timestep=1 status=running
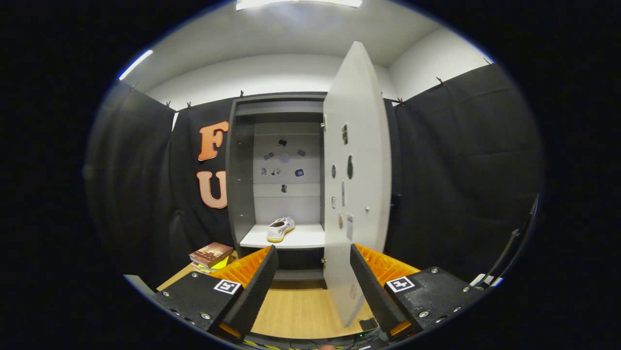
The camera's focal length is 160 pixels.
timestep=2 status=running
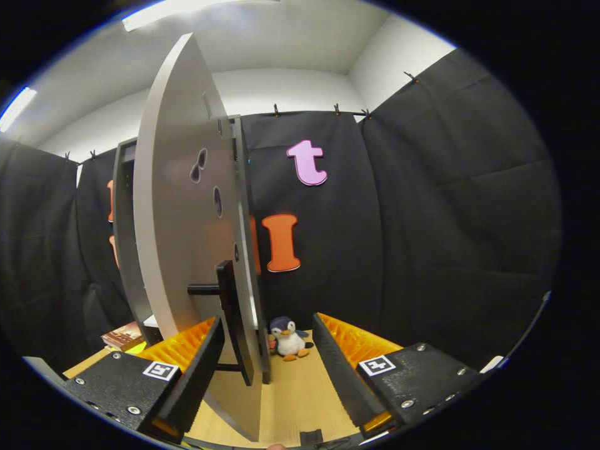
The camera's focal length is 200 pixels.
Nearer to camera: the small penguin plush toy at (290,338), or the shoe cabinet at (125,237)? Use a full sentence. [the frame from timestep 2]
Comparing the small penguin plush toy at (290,338) with the shoe cabinet at (125,237), the nearer to the camera is the shoe cabinet.
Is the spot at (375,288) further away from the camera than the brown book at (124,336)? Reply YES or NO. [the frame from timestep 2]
YES
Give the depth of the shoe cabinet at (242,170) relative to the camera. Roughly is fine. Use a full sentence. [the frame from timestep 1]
From where the picture was taken, the shoe cabinet at (242,170) is about 64 centimeters away.
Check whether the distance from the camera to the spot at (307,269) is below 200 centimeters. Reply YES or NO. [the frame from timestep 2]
YES
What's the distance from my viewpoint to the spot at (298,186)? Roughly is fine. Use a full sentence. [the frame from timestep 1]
The spot at (298,186) appears at a camera distance of 82 centimeters.
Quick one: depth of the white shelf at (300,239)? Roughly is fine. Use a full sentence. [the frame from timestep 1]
The white shelf at (300,239) sits 60 centimeters from the camera.
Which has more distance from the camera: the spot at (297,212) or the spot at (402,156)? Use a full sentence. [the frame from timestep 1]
Measured from the camera, the farther of the spot at (402,156) and the spot at (297,212) is the spot at (402,156).
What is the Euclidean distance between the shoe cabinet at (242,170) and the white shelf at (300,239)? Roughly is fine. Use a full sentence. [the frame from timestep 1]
The real-world distance between the shoe cabinet at (242,170) and the white shelf at (300,239) is approximately 41 centimeters.
